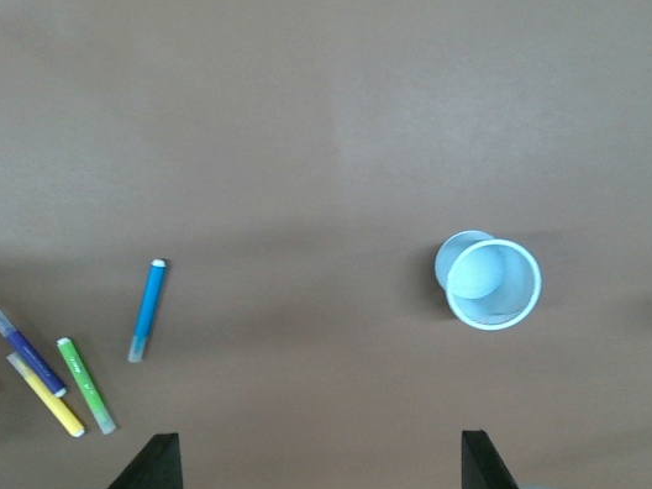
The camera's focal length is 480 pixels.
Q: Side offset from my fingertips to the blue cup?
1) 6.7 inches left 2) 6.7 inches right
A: 2) 6.7 inches right
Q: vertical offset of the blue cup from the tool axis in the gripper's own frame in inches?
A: 0.1 inches up
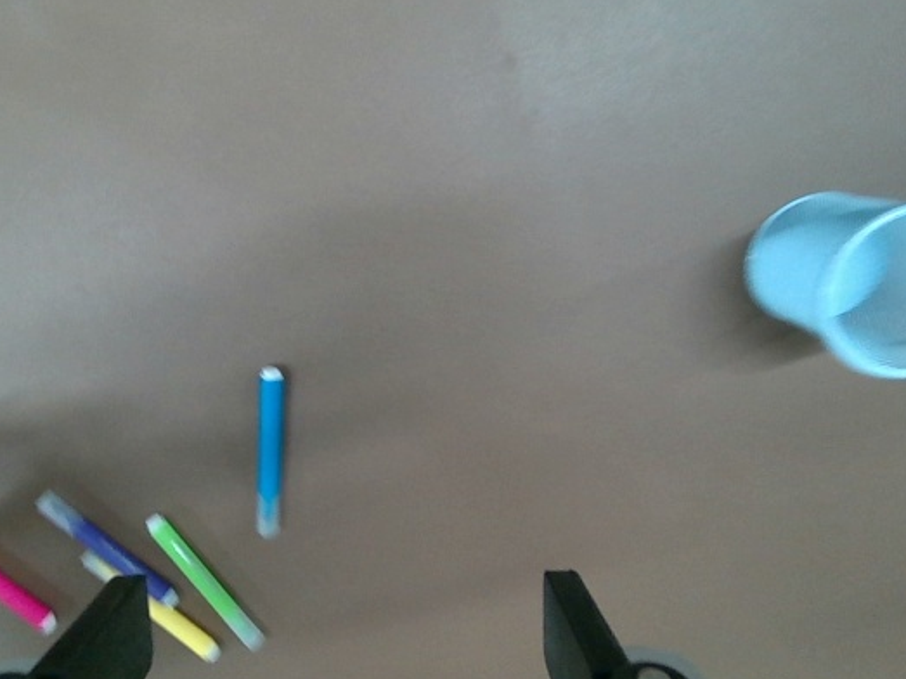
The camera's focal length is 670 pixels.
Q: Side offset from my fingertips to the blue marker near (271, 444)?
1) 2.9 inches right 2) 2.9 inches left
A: 2) 2.9 inches left
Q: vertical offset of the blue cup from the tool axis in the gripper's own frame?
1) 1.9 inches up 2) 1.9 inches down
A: 1) 1.9 inches up
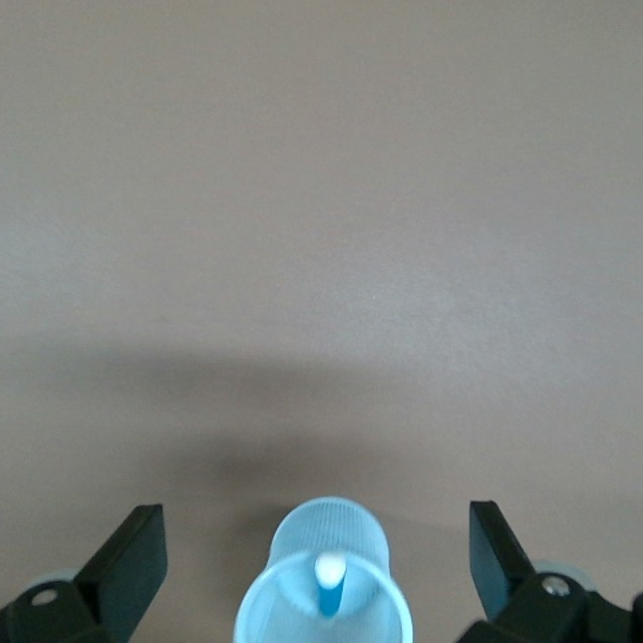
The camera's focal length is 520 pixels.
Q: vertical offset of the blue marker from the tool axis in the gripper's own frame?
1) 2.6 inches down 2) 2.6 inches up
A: 1) 2.6 inches down
